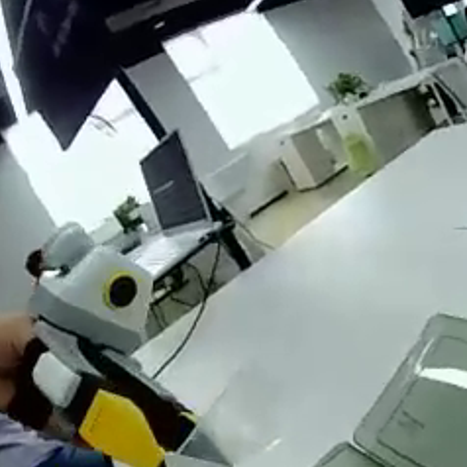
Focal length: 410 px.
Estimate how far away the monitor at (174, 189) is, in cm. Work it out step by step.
True size ≈ 22.0 cm
Edges: (159, 144), (186, 224)
Size in the image = √((186 - 159)² + (224 - 144)²) = 84 px
Depth = focal length · true size / size in the image = 410 · 22.0 / 84 = 107.4 cm
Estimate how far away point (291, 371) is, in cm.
47.8
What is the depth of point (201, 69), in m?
4.40
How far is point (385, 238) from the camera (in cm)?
64.3
